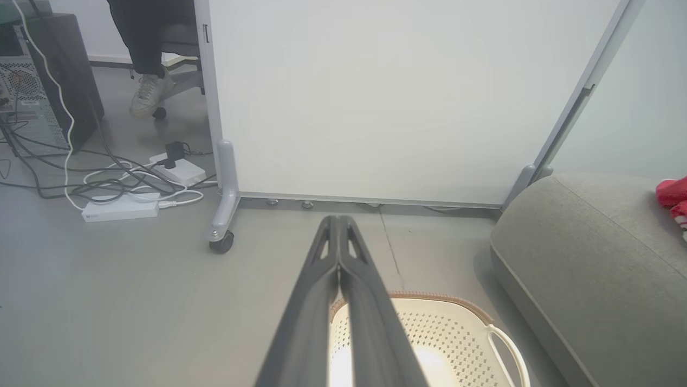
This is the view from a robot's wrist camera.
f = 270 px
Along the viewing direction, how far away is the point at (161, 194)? 862 millimetres.
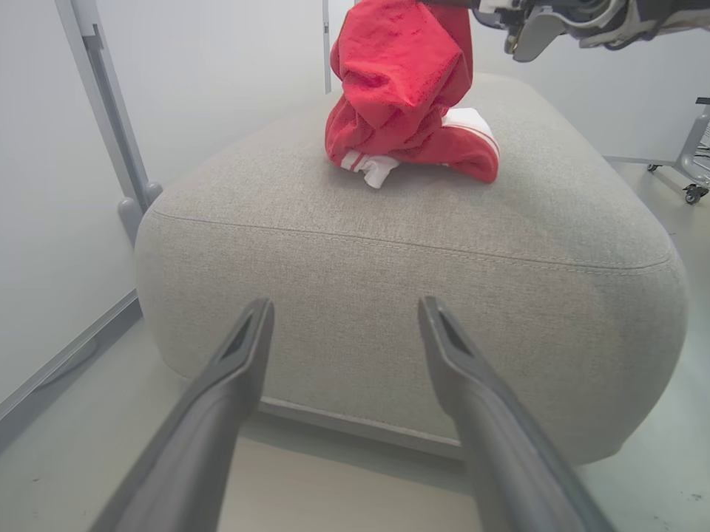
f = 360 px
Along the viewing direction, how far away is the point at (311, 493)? 449 millimetres.
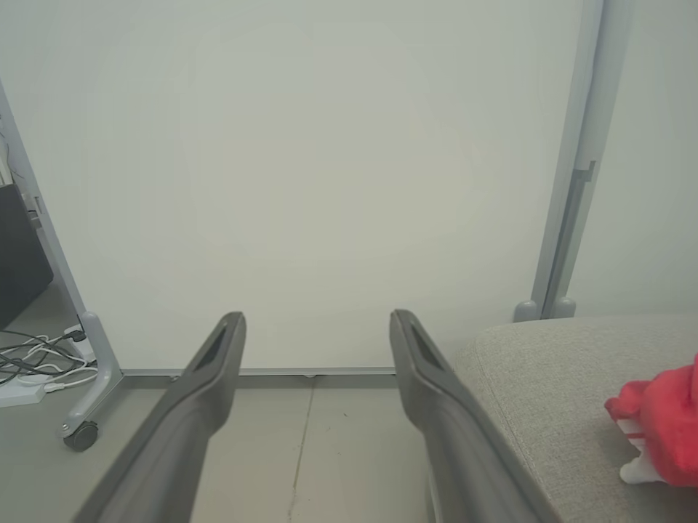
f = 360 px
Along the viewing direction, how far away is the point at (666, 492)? 237 millimetres.
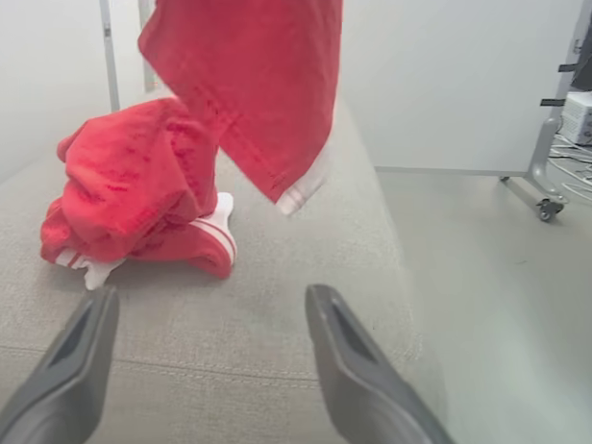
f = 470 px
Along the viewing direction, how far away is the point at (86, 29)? 1293 millimetres.
